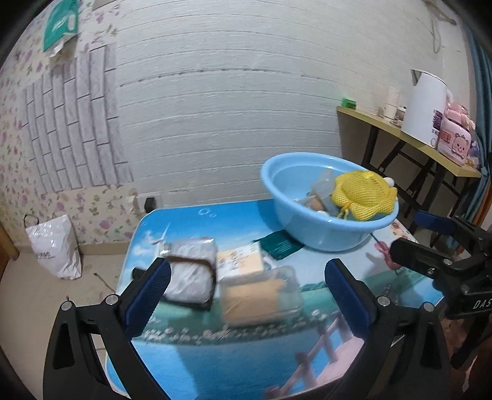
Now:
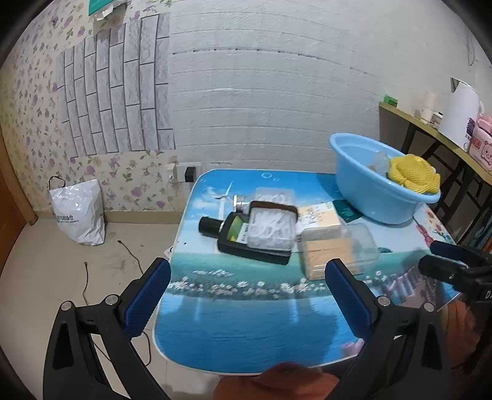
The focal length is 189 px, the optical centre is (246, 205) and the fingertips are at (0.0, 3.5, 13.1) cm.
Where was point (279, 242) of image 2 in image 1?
[192, 296]
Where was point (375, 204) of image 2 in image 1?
[316, 235]
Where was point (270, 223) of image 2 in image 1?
[184, 277]
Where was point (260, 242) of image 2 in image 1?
[175, 296]
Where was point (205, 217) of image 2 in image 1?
[137, 268]
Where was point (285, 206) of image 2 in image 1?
[196, 260]
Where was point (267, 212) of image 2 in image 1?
[182, 265]
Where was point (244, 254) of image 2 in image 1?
[169, 303]
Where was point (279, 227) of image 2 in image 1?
[192, 281]
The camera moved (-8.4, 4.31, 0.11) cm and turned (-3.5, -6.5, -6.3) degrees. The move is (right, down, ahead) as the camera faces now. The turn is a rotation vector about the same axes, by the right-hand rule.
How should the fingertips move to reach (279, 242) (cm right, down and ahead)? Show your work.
Match in image 1: (192, 296)
Lens distortion: too large to triangulate
Depth ~ 19.2 cm
Right of the camera = (x - centre x) * depth / focal length = (279 - 246) * 19.2 / 189 = 3.4 cm
Down from the camera = (y - centre y) * depth / focal length = (242 - 205) * 19.2 / 189 = 3.8 cm
Offset = (right, down, depth) - fingertips = (3.4, 3.8, 19.2) - (0.0, 3.5, 13.1) = (3.4, 0.3, 6.1) cm
Would the fingertips close on that exact spot? no
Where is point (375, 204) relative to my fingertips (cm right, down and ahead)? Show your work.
Match in image 1: (316, 235)
Lens distortion: too large to triangulate
Depth ~ 25.3 cm
Right of the camera ~ 20.8 cm
Down from the camera ~ -0.2 cm
Offset = (right, down, depth) - fingertips = (20.8, -0.2, 25.3) - (0.0, 3.5, 13.1) = (20.8, -3.7, 12.2) cm
Would the fingertips close on that exact spot? no
